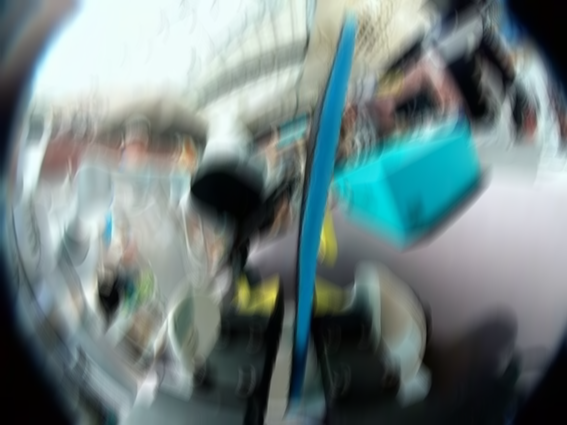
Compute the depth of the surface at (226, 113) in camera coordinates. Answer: Roughly 5550 millimetres.
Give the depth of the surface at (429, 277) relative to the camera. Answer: Roughly 195 millimetres.
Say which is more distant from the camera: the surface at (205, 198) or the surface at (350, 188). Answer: The surface at (350, 188).
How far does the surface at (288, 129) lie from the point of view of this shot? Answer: Roughly 6758 millimetres.
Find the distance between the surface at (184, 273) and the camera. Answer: Roughly 827 millimetres.
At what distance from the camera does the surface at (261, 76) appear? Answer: Roughly 4873 millimetres.
